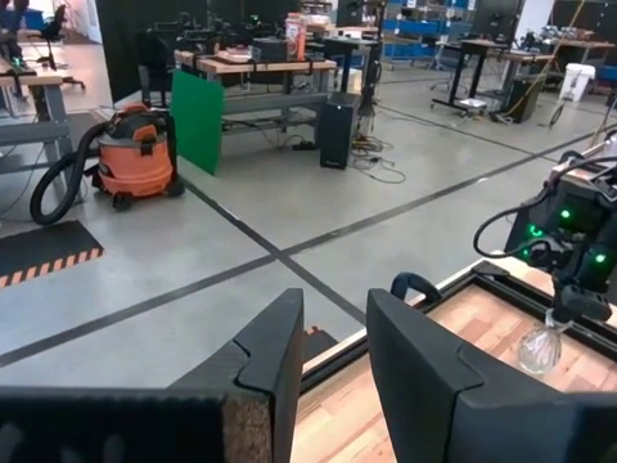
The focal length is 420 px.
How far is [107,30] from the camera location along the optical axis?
4.238 meters

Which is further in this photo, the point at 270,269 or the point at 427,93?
the point at 427,93

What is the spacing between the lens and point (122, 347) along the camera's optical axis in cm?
173.7

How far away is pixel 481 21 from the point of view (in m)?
5.480

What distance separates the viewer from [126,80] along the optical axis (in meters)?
4.446

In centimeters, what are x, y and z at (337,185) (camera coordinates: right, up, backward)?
(24.0, 38.0, -348.9)

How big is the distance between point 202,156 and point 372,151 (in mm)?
1797

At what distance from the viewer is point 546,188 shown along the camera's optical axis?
59.5 cm

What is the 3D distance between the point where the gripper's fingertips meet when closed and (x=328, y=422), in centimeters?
52.3

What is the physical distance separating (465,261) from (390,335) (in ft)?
8.995

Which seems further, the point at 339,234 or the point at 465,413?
the point at 339,234

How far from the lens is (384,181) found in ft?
12.032

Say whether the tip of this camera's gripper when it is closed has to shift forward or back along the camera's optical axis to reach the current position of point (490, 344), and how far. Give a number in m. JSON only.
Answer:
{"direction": "forward", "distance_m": 0.629}

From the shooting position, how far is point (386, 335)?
0.290 ft

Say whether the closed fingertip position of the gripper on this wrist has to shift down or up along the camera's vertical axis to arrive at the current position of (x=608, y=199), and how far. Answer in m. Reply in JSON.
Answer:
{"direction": "up", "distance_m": 0.061}

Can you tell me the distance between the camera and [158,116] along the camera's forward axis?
2926 mm

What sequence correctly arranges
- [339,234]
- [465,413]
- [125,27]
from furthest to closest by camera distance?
[125,27], [339,234], [465,413]

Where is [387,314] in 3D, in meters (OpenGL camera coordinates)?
(0.017, -0.018, -0.089)

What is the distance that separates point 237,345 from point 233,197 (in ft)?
10.226

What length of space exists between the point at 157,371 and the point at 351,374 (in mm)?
1248

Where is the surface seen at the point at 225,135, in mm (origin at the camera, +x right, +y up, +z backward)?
(-815, 940, -4085)

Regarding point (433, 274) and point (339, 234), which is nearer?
point (433, 274)

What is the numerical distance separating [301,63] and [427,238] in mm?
1806

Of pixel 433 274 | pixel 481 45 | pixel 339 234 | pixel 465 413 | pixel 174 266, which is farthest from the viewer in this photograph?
pixel 481 45

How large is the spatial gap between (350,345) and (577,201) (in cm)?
39.3

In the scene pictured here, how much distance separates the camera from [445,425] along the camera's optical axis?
0.209 feet

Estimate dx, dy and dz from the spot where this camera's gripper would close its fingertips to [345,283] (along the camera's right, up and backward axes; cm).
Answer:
(19.3, -26.8, -219.7)
